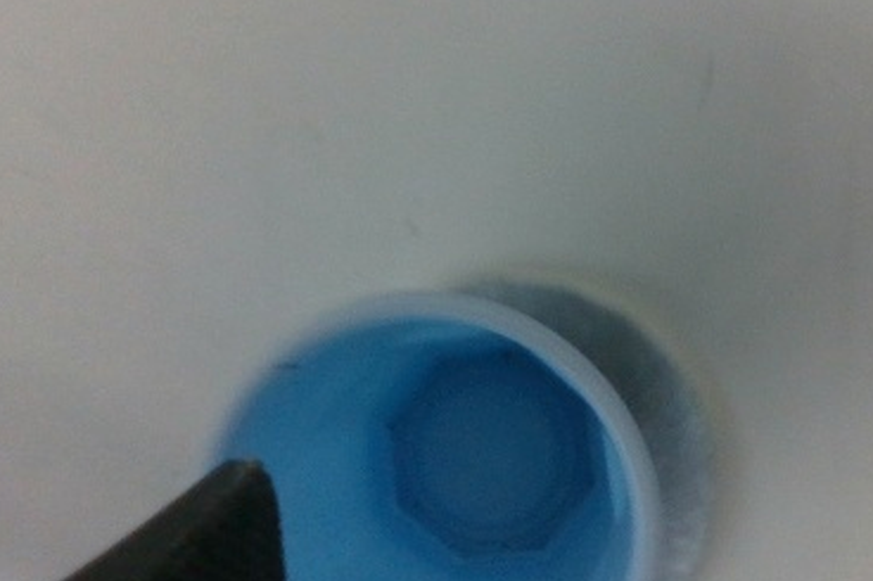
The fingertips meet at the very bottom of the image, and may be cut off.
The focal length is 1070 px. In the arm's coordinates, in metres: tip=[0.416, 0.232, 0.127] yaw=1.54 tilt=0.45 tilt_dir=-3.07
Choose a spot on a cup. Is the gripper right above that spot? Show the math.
Cup: at (437, 428)
Spot straight below the gripper: (598, 467)
Gap right in the image: about -0.035 m
Gap up in the image: about 0.008 m
Image right, in the arm's axes = (cos(yaw), sin(yaw)) = (cos(1.54), sin(1.54)) = (0.031, 1.000)
Image up, in the arm's axes = (-sin(yaw), cos(yaw)) = (-1.000, 0.031)
Move = gap right * image right + gap up * image up = -0.035 * (0.031, 1.000) + 0.008 * (-1.000, 0.031) = (-0.009, -0.035) m
Target = tip + move = (0.416, 0.232) + (-0.009, -0.035) = (0.407, 0.197) m
Length of the move = sqrt((-0.009)^2 + (-0.035)^2) = 0.036 m
Lined up (within 0.02 m)? 0.036 >= 0.02, so no
